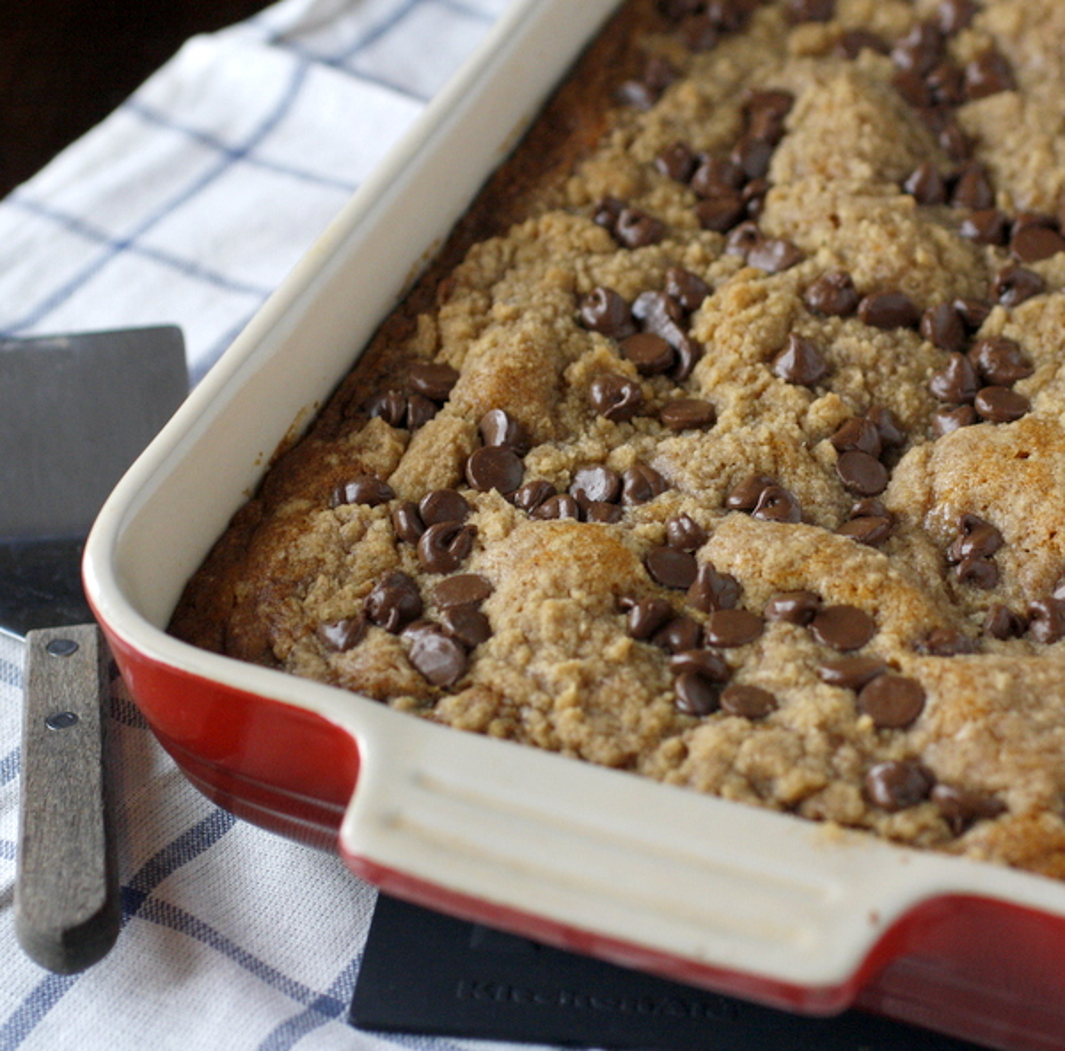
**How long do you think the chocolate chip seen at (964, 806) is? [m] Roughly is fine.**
Around 0.01 m, longest side.

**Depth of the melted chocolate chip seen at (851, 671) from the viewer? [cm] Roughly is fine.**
The melted chocolate chip seen at (851, 671) sits about 30 cm away.

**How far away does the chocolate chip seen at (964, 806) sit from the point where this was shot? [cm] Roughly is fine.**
Approximately 29 cm.

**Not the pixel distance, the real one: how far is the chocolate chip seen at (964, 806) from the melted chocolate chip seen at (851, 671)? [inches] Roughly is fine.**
About 1 in apart.

